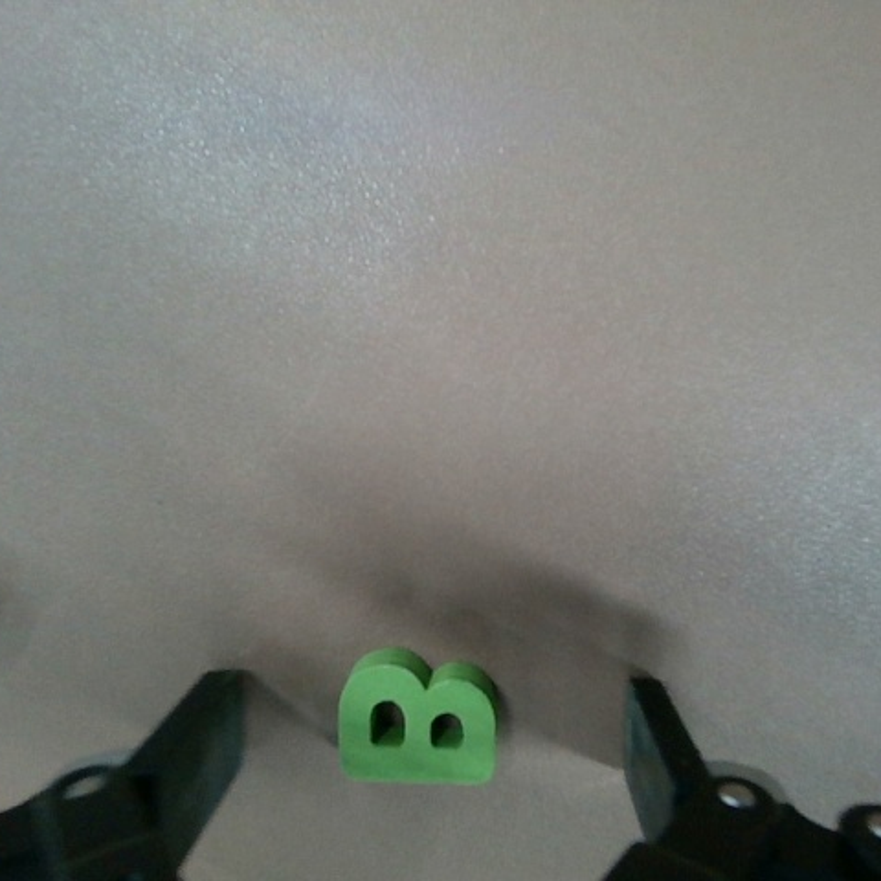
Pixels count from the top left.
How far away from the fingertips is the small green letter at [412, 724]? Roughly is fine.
3 centimetres away.

